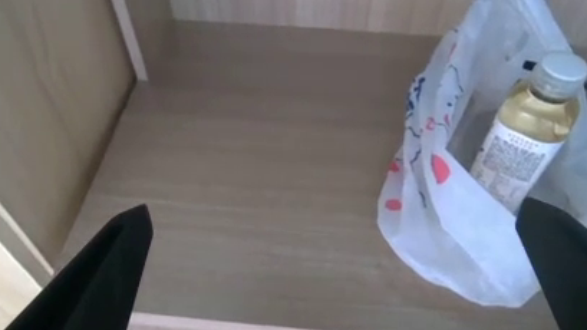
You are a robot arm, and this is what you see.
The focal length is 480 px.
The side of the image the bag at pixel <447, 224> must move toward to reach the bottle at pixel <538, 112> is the right.
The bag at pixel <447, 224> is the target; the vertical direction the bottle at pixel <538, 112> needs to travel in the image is down.
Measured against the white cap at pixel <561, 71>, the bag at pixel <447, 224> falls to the left in the image.
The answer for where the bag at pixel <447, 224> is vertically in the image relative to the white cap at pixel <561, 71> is down.
